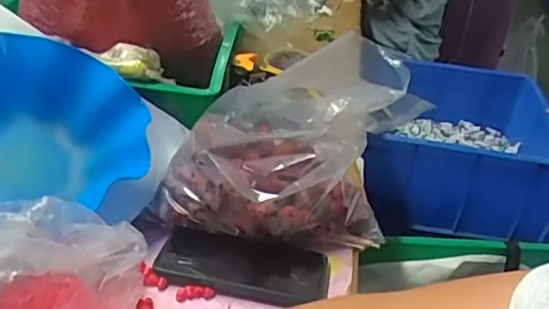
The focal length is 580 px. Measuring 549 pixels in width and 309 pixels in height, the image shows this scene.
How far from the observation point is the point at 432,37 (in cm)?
196.6

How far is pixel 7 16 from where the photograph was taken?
2.401 ft

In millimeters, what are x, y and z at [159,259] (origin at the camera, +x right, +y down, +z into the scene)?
(-125, 114, 625)

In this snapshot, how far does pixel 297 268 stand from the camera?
61.9cm

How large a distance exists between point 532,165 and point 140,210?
93.1cm

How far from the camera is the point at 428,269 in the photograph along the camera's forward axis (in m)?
0.98

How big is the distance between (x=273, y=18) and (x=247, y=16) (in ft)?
1.06

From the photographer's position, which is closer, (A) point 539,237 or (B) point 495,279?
(B) point 495,279

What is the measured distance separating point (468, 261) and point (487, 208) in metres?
0.35

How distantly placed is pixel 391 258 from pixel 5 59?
67.1cm

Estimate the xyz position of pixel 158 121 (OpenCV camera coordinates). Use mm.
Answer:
(-146, -42, 723)

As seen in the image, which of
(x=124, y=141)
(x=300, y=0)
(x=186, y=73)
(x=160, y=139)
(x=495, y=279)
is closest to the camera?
(x=495, y=279)

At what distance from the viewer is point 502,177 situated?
1263mm

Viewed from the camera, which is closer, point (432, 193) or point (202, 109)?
point (202, 109)

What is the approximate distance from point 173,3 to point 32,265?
553 millimetres

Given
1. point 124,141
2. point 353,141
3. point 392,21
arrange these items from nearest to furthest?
1. point 353,141
2. point 124,141
3. point 392,21

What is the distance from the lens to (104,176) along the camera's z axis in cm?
62.7

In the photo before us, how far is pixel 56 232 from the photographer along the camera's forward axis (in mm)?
433

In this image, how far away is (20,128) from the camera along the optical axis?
67.4 centimetres

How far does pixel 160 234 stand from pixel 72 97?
0.698ft

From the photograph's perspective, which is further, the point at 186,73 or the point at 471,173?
the point at 471,173

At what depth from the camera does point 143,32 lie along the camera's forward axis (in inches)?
34.55

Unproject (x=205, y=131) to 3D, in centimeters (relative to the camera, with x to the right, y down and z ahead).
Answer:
(-7.8, -2.6, 65.2)
